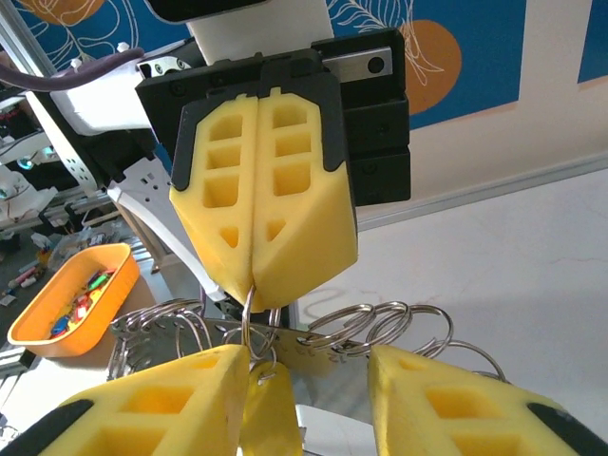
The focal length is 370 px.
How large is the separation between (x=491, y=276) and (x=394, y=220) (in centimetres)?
21.4

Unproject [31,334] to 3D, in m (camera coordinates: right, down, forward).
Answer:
(-0.501, 0.198, 0.685)

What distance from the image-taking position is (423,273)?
0.61 meters

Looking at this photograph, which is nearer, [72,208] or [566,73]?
[566,73]

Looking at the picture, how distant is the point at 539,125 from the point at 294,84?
31.37 inches

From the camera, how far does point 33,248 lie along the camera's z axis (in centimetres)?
112.3

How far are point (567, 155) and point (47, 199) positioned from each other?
1.44 metres

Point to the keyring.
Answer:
(245, 318)

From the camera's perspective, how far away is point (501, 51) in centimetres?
64.3

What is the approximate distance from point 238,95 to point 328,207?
0.05 m

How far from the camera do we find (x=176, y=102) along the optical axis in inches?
5.43

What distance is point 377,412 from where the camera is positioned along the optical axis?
0.09 meters

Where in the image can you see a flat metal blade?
[328,359]

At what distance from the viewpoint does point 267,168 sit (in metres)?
0.10

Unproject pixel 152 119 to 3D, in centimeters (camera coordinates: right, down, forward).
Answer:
(-5.7, -4.2, 14.2)

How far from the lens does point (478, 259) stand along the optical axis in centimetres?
59.8

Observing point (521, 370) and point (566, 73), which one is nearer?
point (521, 370)

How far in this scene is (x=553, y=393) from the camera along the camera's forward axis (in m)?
0.42

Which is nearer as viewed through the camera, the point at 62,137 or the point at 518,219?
the point at 62,137
